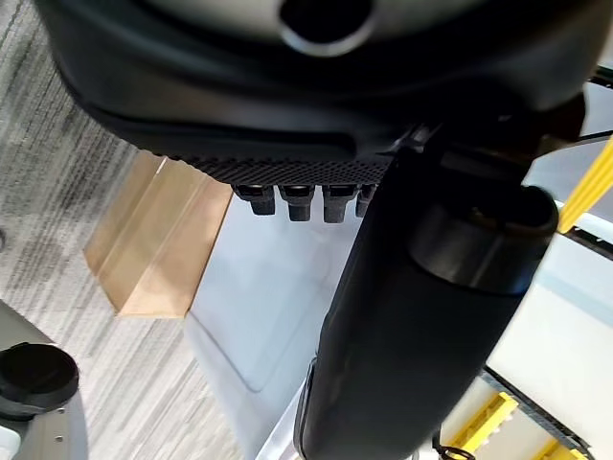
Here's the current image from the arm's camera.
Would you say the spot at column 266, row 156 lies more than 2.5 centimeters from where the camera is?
Yes

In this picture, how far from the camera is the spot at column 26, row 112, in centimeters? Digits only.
39.9

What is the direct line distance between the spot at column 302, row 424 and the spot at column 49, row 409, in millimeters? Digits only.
341

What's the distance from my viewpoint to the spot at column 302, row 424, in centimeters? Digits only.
8.8

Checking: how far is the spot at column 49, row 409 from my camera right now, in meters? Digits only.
0.282

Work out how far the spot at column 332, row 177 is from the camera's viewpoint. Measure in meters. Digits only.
0.084

